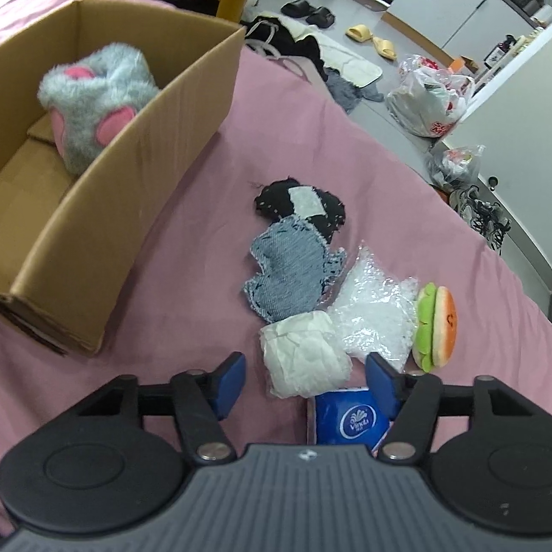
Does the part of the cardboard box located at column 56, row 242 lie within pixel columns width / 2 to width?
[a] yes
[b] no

[b]

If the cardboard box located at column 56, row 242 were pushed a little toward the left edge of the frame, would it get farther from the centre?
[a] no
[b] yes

[b]

